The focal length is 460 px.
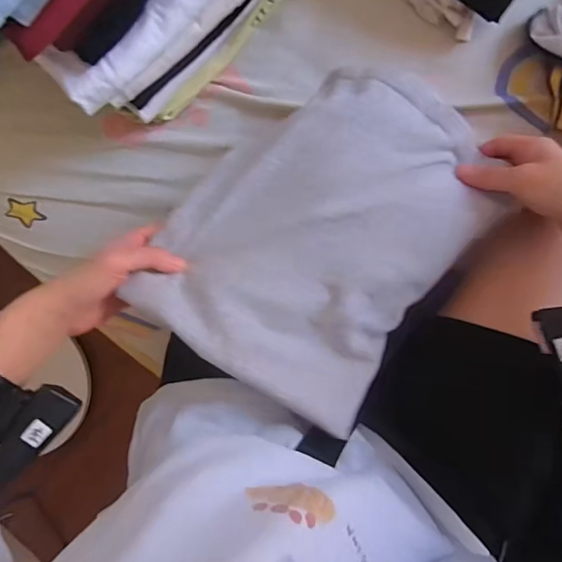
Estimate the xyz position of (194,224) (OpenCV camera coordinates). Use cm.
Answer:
(-7.3, -4.7, 38.3)

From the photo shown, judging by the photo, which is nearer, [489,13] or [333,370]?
[333,370]

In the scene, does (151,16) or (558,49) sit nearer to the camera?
(151,16)

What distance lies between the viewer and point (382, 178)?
37.4 centimetres

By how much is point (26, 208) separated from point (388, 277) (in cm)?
40.7

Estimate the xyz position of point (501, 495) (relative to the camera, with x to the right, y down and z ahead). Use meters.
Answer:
(0.189, 0.184, 0.393)

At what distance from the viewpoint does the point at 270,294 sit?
36.9 cm

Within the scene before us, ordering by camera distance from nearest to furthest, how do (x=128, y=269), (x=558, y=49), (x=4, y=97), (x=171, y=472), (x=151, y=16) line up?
1. (x=171, y=472)
2. (x=128, y=269)
3. (x=151, y=16)
4. (x=558, y=49)
5. (x=4, y=97)

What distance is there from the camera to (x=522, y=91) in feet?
1.626

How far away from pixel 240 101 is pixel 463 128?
24.4 centimetres

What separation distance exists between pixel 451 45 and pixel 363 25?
0.097 m

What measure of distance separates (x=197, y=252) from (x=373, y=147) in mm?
167

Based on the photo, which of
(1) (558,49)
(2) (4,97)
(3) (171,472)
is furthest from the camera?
(2) (4,97)

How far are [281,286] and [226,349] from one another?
0.067m

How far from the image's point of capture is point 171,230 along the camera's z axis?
38.3 cm

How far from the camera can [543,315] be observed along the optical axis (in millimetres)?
332

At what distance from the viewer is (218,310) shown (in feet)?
1.179

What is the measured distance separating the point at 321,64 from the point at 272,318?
0.301 meters

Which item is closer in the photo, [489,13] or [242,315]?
[242,315]

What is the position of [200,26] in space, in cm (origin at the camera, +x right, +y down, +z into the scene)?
(-7.6, -24.0, 43.2)

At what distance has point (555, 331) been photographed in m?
0.322

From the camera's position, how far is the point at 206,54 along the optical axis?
475 millimetres

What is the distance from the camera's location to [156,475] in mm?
287
